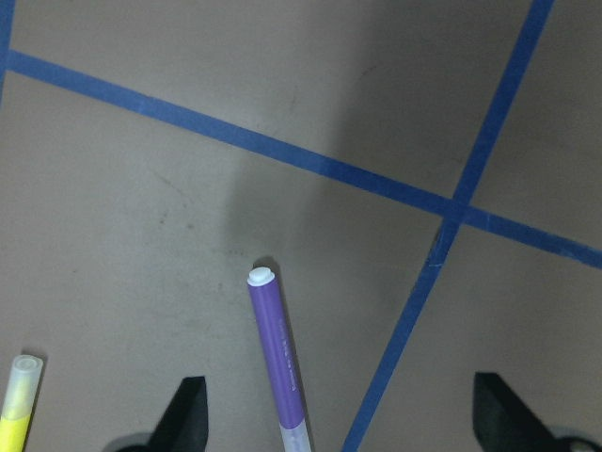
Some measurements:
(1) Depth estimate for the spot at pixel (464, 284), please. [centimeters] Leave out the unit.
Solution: 24.5
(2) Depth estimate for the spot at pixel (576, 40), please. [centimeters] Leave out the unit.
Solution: 21.0
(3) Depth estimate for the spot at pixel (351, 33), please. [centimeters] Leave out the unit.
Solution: 20.7
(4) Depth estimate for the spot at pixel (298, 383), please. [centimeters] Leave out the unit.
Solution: 26.1
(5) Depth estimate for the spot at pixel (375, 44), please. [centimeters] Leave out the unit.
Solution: 20.9
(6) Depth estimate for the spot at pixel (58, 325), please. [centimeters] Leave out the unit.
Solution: 24.8
